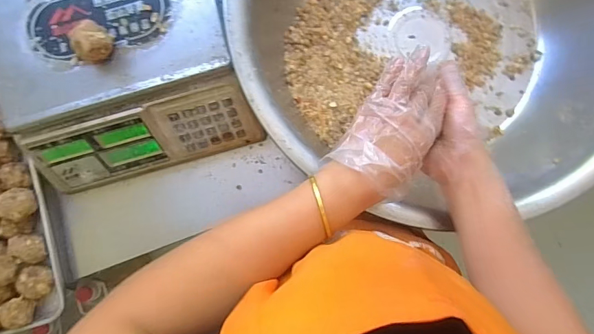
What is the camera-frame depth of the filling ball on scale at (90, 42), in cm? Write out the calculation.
Opposite edges: (68, 42), (114, 42)
Actual span across the line of sight ≈ 5.9 cm
Apparent span = 114 − 68 = 46 px
Focal length ≈ 390 px
Distance = focal length × actual span / apparent span = 390 × 5.9 / 46 = 50.0 cm
